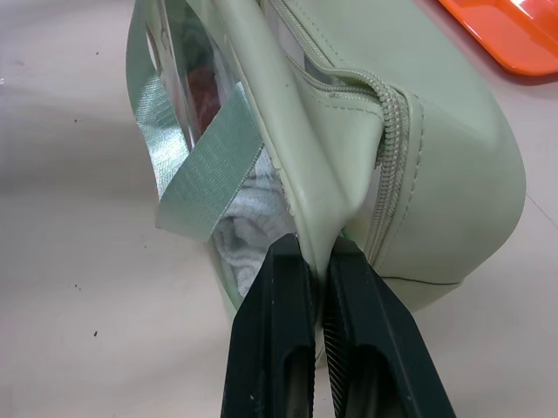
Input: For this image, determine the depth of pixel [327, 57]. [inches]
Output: 3.9 inches.
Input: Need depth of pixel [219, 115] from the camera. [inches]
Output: 4.1 inches.
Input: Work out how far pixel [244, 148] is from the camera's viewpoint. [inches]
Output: 4.0 inches.
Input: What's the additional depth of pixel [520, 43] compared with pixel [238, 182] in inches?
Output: 9.3 inches.
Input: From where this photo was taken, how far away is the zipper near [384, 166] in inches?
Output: 3.4 inches.
